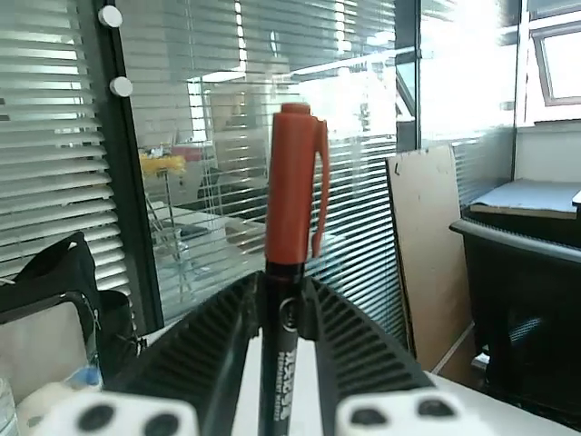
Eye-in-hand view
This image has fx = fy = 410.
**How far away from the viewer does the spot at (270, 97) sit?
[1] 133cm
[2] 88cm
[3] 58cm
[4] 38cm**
[2] 88cm

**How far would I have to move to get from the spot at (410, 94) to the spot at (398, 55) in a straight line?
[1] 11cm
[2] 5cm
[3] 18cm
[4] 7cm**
[1] 11cm

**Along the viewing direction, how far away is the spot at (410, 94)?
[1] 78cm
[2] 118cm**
[2] 118cm

